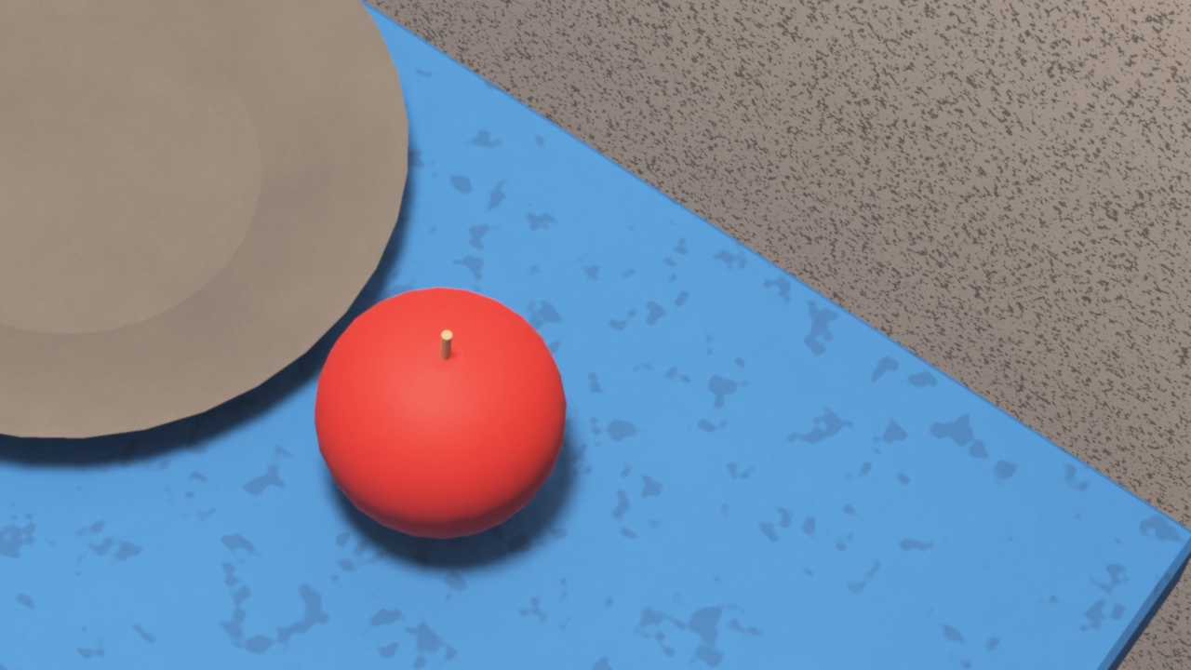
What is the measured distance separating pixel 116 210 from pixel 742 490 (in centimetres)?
17.5

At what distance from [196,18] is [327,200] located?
68mm

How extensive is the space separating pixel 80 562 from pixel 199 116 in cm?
12.9

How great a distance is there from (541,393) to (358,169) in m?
0.097

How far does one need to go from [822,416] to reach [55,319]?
19.4cm

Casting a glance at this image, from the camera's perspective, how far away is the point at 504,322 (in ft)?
2.857

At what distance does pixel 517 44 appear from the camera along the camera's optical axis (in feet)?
4.254

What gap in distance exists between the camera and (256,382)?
894mm

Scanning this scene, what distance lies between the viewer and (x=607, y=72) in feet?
4.179

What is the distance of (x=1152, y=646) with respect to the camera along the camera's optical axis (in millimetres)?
1334

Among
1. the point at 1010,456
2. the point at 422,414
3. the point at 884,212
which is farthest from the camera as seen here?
the point at 884,212

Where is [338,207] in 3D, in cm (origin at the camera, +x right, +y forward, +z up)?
(-6.5, 92.6, 3.2)

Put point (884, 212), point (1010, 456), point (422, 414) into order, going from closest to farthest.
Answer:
1. point (422, 414)
2. point (1010, 456)
3. point (884, 212)

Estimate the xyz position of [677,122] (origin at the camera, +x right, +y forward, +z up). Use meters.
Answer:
(0.029, 1.269, 0.074)

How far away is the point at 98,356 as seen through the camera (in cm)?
90.6

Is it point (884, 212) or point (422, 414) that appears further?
point (884, 212)

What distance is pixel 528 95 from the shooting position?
1.318 meters

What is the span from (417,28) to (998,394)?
0.824 feet

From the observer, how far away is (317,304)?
908 millimetres

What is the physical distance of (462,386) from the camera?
33.72 inches

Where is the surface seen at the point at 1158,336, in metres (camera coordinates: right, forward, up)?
(0.182, 1.185, 0.000)

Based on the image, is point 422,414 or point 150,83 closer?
point 422,414
